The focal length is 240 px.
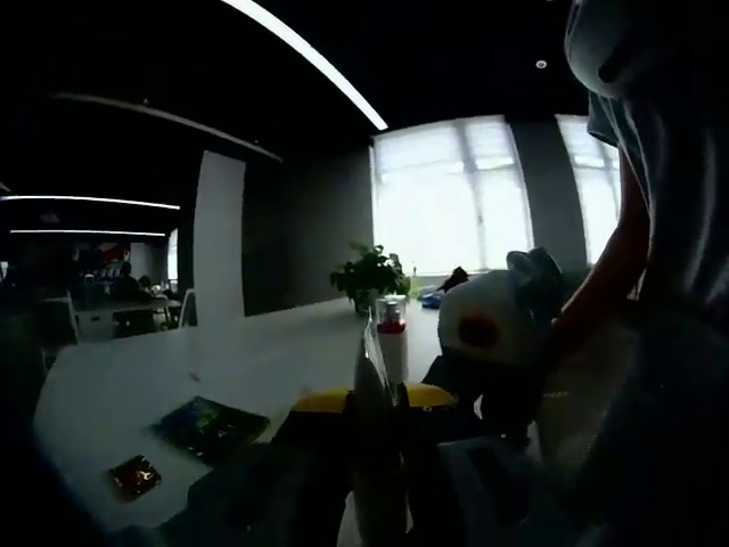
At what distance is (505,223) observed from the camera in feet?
7.310

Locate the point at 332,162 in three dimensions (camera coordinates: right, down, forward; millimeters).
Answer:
(-510, -1500, 3018)

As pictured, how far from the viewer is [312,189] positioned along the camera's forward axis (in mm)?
3138

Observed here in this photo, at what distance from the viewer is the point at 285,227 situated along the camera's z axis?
3.307 m

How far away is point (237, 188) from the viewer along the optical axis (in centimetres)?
273.6

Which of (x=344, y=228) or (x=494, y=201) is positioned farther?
(x=344, y=228)

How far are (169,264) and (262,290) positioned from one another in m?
3.083

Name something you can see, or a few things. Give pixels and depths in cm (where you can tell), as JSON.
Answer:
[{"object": "green packet", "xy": [211, 425], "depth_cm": 22.8}, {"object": "tube", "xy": [373, 439]}, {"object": "small red packet", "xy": [134, 476]}, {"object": "red cap", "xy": [392, 326], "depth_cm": 32.7}, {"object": "white table", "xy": [228, 365], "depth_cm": 47.2}, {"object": "potted plant", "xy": [370, 274], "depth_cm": 112.4}]

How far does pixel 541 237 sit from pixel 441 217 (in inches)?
44.84

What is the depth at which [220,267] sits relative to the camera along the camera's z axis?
99.50 inches

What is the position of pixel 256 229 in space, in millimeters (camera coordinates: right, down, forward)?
(-1818, -694, 3554)

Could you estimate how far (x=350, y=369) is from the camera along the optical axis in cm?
48.0

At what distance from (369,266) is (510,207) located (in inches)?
77.00

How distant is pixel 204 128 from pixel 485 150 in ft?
10.637

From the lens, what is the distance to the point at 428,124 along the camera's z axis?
8.087 ft

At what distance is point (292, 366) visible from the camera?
0.494 m

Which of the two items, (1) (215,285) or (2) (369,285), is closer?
(2) (369,285)

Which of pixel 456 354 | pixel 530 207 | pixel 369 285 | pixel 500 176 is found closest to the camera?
pixel 456 354
